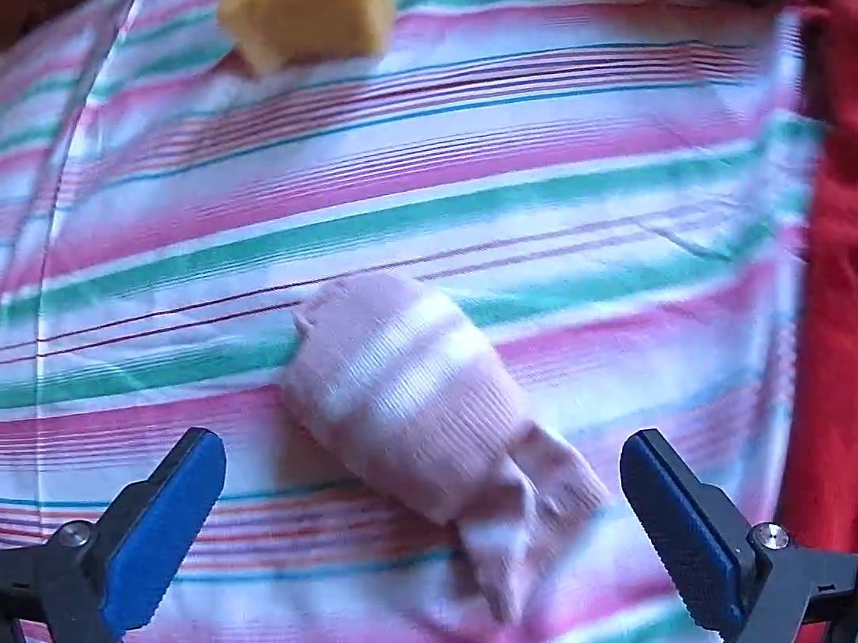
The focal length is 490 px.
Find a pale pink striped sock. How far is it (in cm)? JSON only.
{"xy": [407, 383], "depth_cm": 12.0}
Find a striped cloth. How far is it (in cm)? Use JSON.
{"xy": [502, 148], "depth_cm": 19.5}
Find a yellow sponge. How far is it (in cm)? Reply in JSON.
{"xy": [307, 7], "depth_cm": 18.1}
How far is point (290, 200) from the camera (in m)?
0.19
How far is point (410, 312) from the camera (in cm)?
13.2
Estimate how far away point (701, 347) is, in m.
0.16
